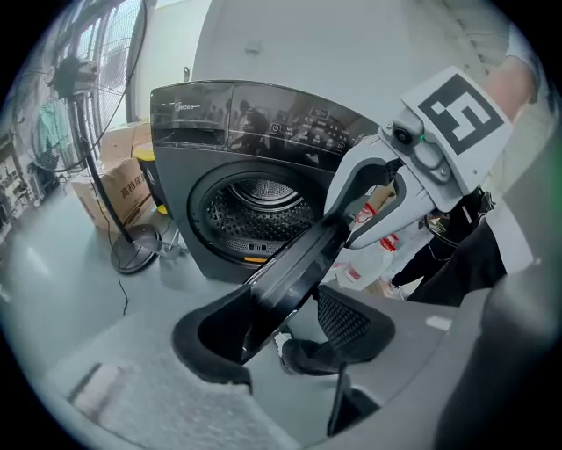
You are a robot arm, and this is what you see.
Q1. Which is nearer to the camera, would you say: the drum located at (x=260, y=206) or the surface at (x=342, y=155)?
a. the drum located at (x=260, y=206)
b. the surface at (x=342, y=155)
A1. b

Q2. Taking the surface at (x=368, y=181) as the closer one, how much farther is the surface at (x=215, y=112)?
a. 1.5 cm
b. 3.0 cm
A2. b

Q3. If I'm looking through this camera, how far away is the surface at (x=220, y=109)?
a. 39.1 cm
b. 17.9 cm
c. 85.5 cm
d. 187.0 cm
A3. b

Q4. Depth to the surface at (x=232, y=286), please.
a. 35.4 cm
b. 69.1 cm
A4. b

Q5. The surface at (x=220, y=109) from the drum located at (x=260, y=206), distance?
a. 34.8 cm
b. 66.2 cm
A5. a

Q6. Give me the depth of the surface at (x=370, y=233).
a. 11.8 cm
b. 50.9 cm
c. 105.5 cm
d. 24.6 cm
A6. a

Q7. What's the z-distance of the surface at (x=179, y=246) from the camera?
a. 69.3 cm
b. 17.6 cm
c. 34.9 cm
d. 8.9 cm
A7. a

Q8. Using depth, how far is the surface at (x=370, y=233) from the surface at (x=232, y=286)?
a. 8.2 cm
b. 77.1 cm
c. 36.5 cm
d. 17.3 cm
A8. b

